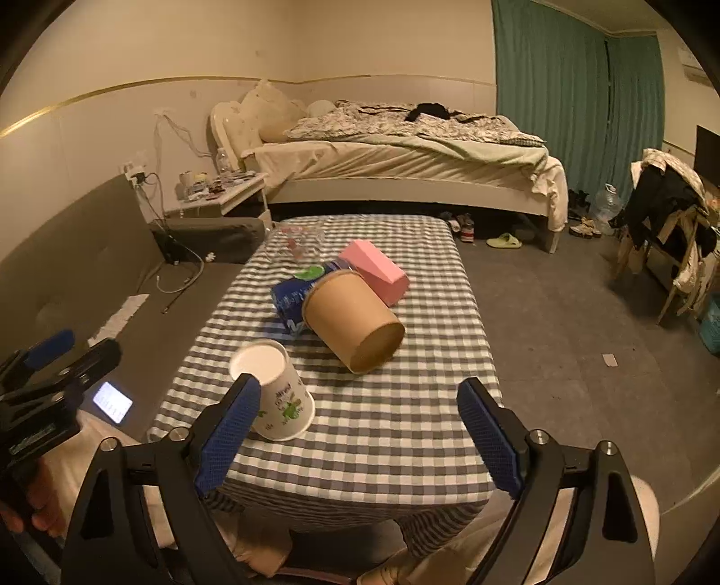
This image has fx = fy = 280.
**Question:** How far away from the viewer does the point at (519, 269) sit? (in cm)
**Answer:** 134

**Question:** Report the depth value at the point at (264, 141). (in cm)
**Answer:** 163

**Question:** Tell me how much more distant the point at (390, 74) is than the point at (431, 175). (in cm)
**Answer:** 74

**Question:** i need the depth for the point at (532, 321)
(in cm)
**Answer:** 104

